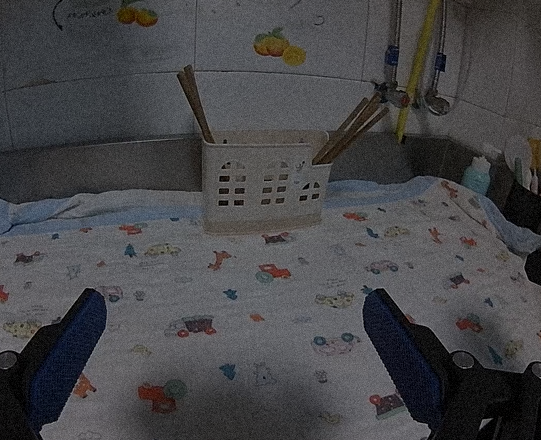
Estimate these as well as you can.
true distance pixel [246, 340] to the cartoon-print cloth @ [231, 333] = 2 centimeters.
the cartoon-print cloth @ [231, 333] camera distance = 32 centimeters.
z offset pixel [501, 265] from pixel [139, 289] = 11 centimeters.
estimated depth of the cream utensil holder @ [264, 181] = 45 centimeters.
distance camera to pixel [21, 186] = 42 centimeters.
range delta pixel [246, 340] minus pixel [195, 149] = -19 centimeters.
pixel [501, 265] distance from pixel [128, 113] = 70 centimeters.
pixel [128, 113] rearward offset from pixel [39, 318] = 18 centimeters.
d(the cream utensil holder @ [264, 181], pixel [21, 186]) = 41 centimeters.
